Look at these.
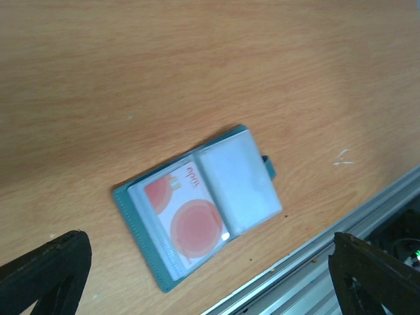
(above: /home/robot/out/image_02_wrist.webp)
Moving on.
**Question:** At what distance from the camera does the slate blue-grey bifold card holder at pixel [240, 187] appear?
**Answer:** 261 mm

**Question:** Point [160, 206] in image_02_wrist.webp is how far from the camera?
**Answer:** 226 mm

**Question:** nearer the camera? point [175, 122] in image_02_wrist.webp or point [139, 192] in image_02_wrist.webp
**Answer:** point [139, 192] in image_02_wrist.webp

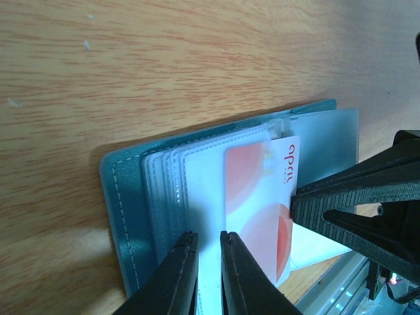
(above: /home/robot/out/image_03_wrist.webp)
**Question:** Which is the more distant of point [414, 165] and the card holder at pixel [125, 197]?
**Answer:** point [414, 165]

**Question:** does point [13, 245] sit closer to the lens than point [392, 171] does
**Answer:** yes

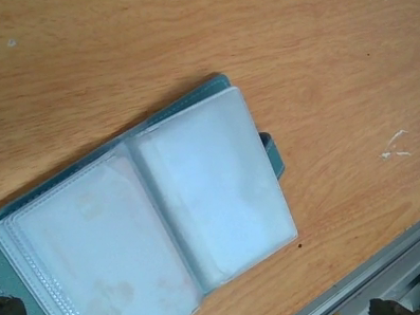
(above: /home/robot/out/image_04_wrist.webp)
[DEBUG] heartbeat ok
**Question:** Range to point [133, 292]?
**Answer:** 193 mm

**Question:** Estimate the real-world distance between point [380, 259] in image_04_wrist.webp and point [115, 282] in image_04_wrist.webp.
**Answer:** 249 mm

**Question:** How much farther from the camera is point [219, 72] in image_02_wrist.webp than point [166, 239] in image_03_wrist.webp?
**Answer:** 192 mm

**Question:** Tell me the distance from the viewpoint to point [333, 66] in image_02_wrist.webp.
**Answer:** 379 mm

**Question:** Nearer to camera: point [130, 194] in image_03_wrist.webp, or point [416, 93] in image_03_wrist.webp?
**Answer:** point [130, 194] in image_03_wrist.webp

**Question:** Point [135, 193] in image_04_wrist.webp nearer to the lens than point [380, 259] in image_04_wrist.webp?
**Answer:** yes

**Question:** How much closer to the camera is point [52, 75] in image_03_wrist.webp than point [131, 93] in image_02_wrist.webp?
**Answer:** 169 mm

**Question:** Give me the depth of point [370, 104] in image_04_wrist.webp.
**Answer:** 330 mm

